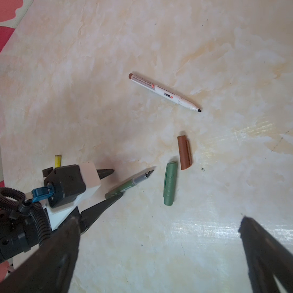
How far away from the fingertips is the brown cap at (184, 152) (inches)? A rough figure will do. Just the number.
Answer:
6
